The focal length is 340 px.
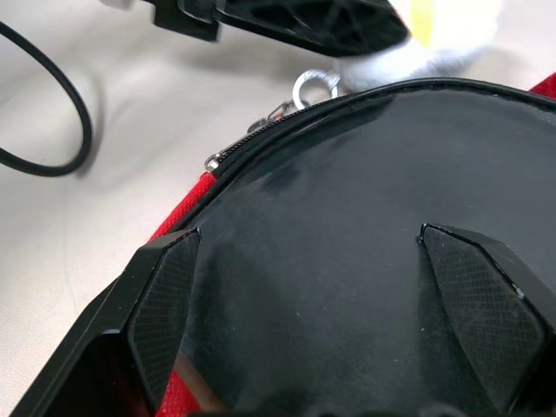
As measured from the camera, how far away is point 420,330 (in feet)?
0.305

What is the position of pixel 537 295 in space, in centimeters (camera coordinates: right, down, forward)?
(4.9, 1.6, 6.3)

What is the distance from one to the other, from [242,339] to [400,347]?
0.142 ft

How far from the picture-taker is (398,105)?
13.0 cm

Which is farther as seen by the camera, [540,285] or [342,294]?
[342,294]

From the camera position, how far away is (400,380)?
0.089 metres

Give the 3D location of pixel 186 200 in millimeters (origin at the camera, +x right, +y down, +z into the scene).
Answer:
(-31, -3, 121)

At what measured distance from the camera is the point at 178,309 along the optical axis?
8.2cm

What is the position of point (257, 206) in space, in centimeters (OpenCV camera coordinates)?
(-0.5, -0.1, 11.7)

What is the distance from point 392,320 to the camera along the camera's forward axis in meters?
0.096

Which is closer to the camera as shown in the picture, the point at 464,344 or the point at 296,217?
the point at 464,344

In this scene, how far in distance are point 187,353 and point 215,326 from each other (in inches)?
0.41

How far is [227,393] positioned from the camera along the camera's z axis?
8.7 centimetres

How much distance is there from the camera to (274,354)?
0.310 ft

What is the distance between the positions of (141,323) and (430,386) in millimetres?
71

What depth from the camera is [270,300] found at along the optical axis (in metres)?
0.103

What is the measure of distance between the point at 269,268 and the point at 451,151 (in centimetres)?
7.6

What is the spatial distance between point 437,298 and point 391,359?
0.070 feet

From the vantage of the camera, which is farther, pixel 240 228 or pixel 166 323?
pixel 240 228

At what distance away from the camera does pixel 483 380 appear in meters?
0.073

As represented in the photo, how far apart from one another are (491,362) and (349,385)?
0.035 metres
